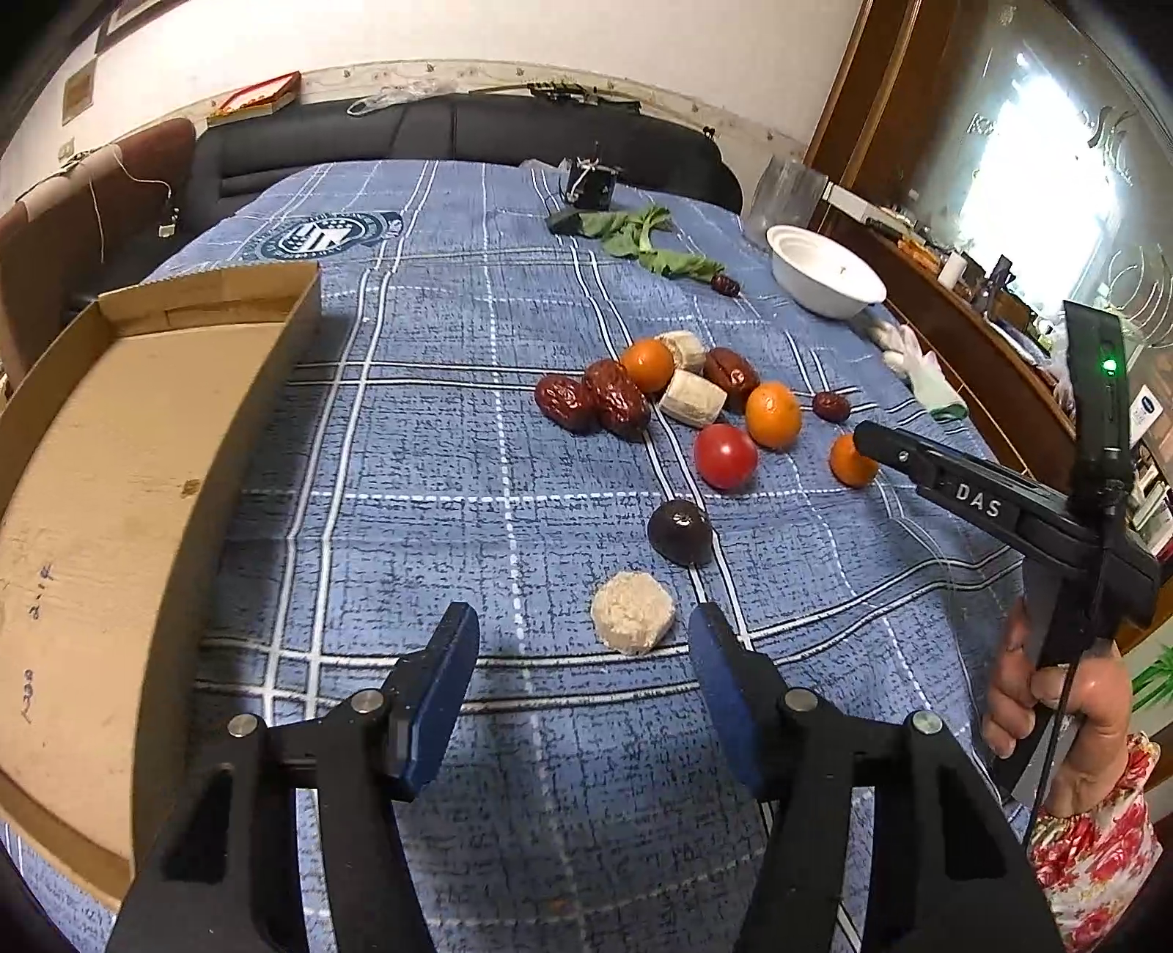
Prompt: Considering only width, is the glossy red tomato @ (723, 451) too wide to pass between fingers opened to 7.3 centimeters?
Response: No

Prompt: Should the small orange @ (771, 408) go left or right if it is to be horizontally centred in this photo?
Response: Left

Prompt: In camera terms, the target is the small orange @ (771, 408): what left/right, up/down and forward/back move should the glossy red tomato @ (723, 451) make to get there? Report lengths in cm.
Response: Right by 3.6 centimeters / up by 2.6 centimeters / forward by 2.5 centimeters

